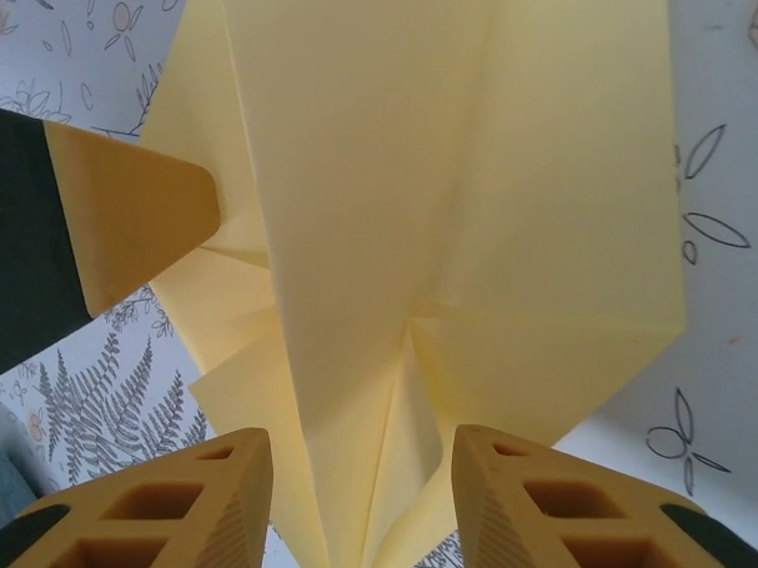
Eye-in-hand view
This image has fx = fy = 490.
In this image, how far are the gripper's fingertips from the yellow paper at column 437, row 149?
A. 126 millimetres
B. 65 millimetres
B
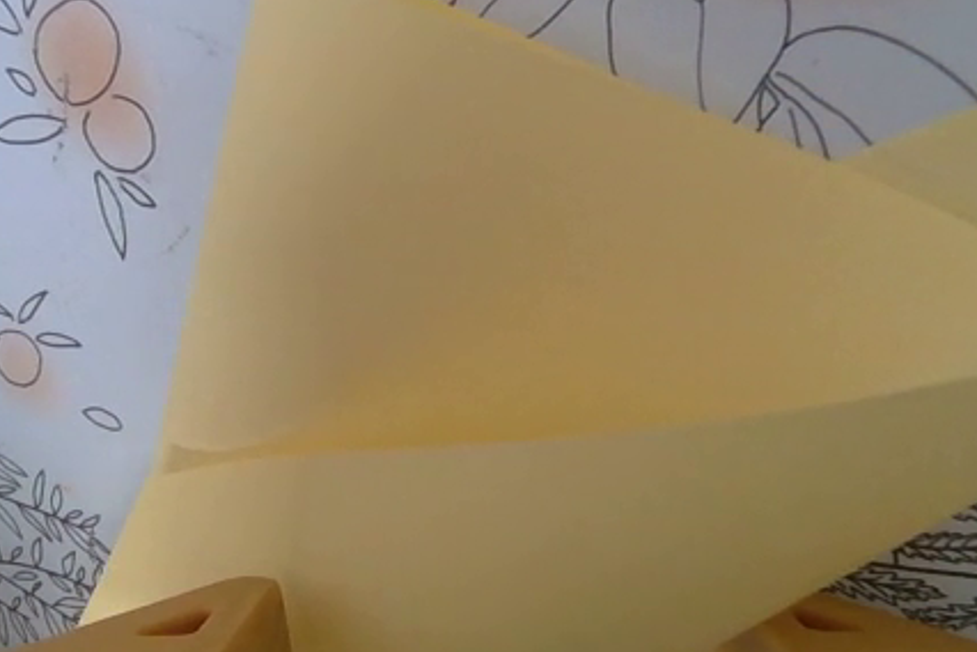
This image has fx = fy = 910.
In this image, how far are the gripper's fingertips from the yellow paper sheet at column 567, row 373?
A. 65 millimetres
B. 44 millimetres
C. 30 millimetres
C
